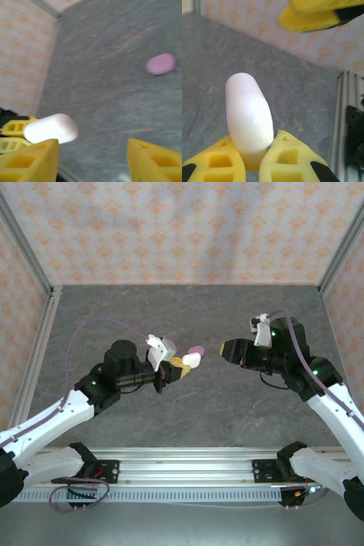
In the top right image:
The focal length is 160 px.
approx. length of the white charging case at (247, 115) ... 5.4 centimeters
the white charging case at (247, 115) real width ... 2.1 centimeters
the white charging case at (247, 115) distance from lens ... 7.1 centimeters
